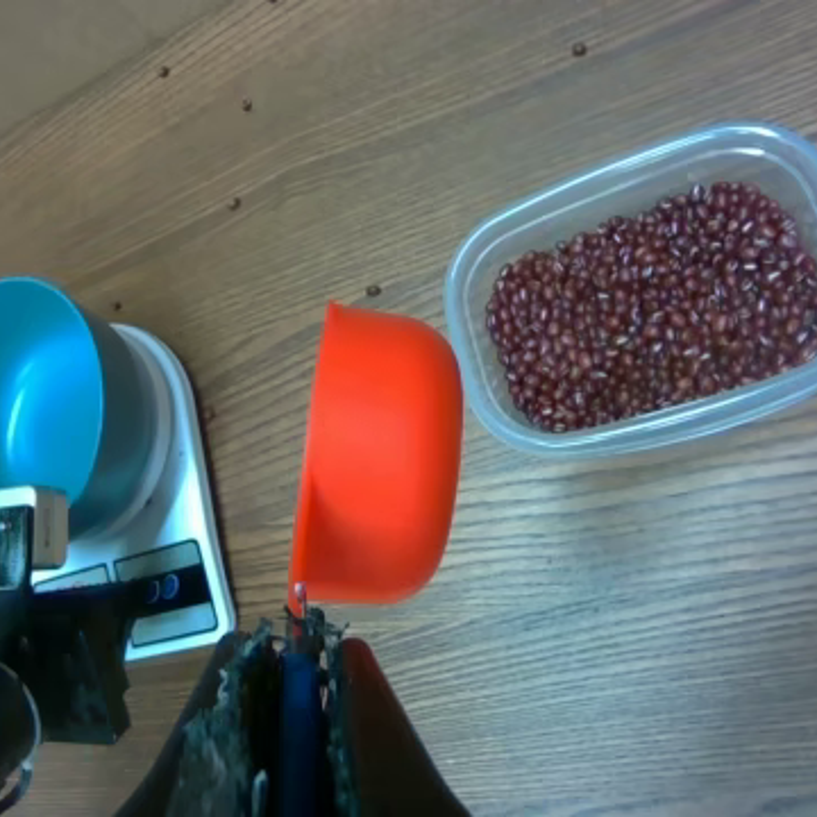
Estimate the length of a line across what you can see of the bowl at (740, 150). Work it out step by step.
True span ≈ 12.0 cm
Edges: (609, 161), (710, 431)
Apparent span = √((710 - 609)² + (431 - 161)²) = 288 px
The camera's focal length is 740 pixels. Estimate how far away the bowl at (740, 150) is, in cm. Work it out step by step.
Depth = focal length · true span / apparent span = 740 · 12.0 / 288 = 30.8 cm
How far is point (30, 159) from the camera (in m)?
0.599
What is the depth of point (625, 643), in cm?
34.7
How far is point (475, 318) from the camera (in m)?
0.347
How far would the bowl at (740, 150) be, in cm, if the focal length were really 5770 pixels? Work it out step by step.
Depth = focal length · true span / apparent span = 5770 · 12.0 / 288 = 240.4 cm
